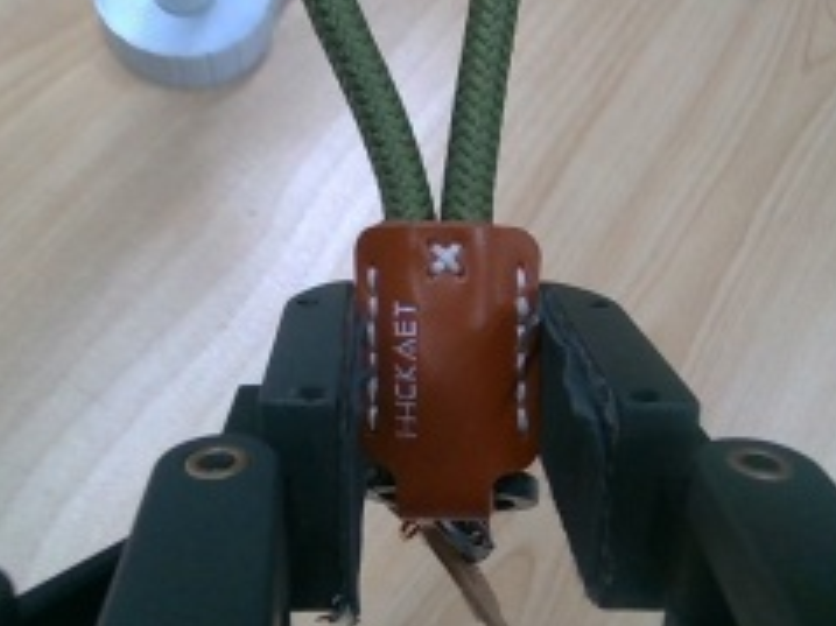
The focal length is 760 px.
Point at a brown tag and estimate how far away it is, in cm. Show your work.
Position in the image: (445, 274)
Edge pixels: (449, 222), (449, 515)
Size in pixels = 515 − 222 = 293 px
Actual size ≈ 3.8 cm
Depth = focal length × actual size / size in pixels = 760 × 3.8 / 293 = 9.9 cm
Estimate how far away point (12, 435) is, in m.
0.22
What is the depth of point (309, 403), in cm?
7.8
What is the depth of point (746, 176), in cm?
27.3
